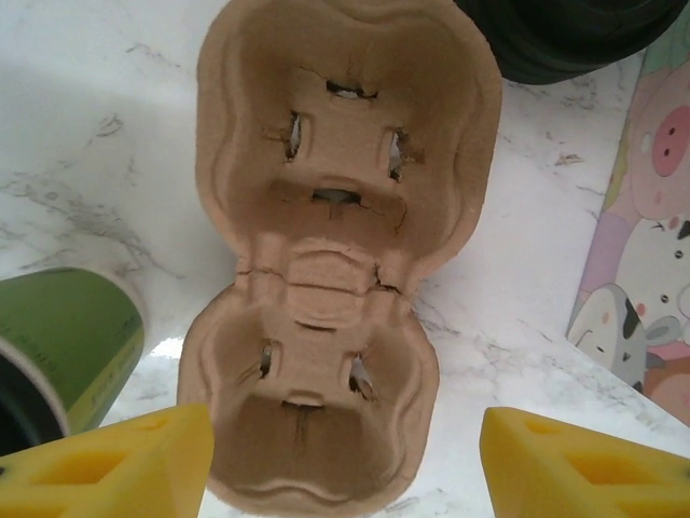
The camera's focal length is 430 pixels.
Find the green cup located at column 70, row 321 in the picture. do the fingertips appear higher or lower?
In the picture, the fingertips appear lower than the green cup located at column 70, row 321.

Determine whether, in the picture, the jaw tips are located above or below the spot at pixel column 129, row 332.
The jaw tips appear below the spot at pixel column 129, row 332 in the picture.

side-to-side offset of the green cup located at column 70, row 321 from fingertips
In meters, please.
Looks like 0.101 meters left.

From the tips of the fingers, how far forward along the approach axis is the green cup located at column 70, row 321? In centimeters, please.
6.0 centimeters along the approach axis.

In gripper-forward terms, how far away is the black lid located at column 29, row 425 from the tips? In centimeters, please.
About 1.4 centimeters.

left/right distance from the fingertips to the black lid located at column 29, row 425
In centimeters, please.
8.6 centimeters left, roughly.

